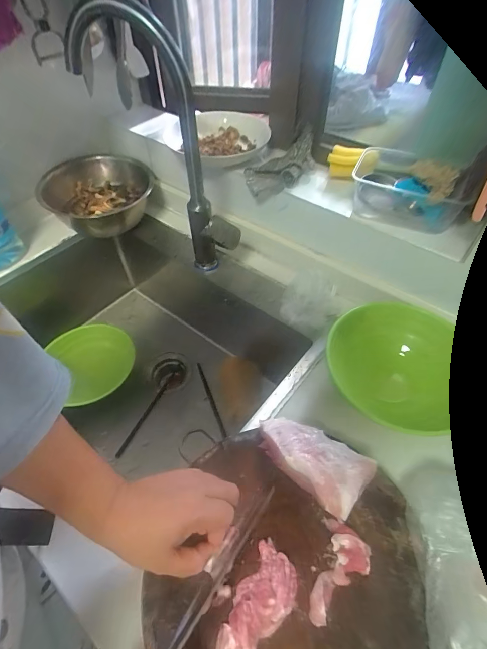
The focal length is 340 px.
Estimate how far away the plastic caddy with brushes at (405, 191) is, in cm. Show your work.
Edge pixels: (351, 175), (467, 204)
Actual span ≈ 18.1 cm
Span in pixels = √((467 − 351)² + (204 − 175)²) = 120 px
Distance = focal length × actual span ÷ span in pixels = 340 × 18.1 ÷ 120 = 51.3 cm
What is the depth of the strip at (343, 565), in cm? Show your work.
Edge pixels: (340, 521), (321, 627)
Actual span ≈ 10.3 cm
Span in pixels = √((340 − 321)² + (627 − 521)²) = 108 px
Distance = focal length × actual span ÷ span in pixels = 340 × 10.3 ÷ 108 = 32.4 cm
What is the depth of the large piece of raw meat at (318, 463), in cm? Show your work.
Edge pixels: (260, 426), (363, 491)
Actual span ≈ 13.8 cm
Span in pixels = √((363 − 260)² + (491 − 426)²) = 122 px
Distance = focal length × actual span ÷ span in pixels = 340 × 13.8 ÷ 122 = 38.5 cm
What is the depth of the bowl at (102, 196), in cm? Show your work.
Edge pixels: (35, 189), (152, 189)
Actual span ≈ 26.1 cm
Span in pixels = 152 − 35 = 117 px
Distance = focal length × actual span ÷ span in pixels = 340 × 26.1 ÷ 117 = 75.8 cm
